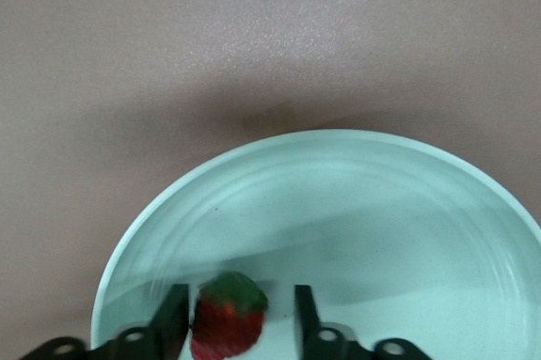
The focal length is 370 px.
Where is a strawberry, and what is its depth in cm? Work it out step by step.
Position in the image: (229, 319)
Edges: (195, 314), (263, 323)
Span in the image = sqrt((263 - 195)^2 + (323 - 314)^2) = 69 px
True span: about 2.7 cm
Distance = focal length * true span / span in the image = 370 * 2.7 / 69 = 14.5 cm
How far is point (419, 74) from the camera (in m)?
0.147
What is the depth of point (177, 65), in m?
0.148
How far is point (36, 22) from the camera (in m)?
0.146
